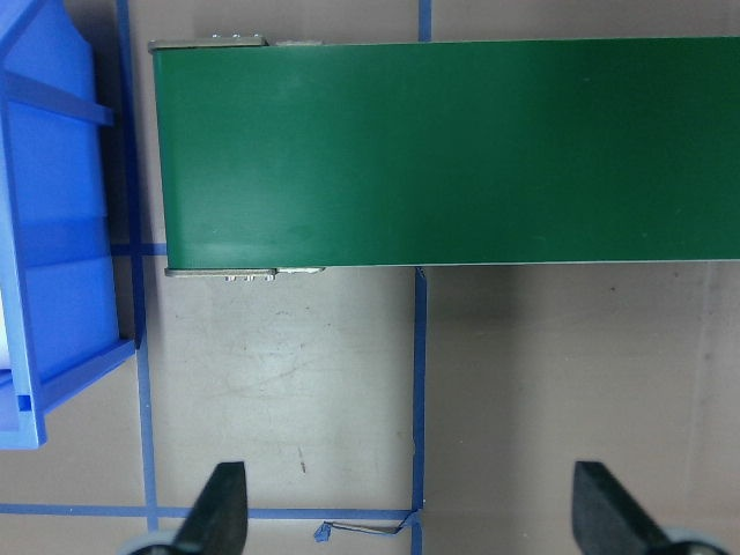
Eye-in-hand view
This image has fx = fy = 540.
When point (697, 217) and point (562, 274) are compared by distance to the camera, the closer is point (697, 217).
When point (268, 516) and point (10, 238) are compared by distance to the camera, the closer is point (10, 238).
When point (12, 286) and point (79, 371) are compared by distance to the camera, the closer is point (12, 286).
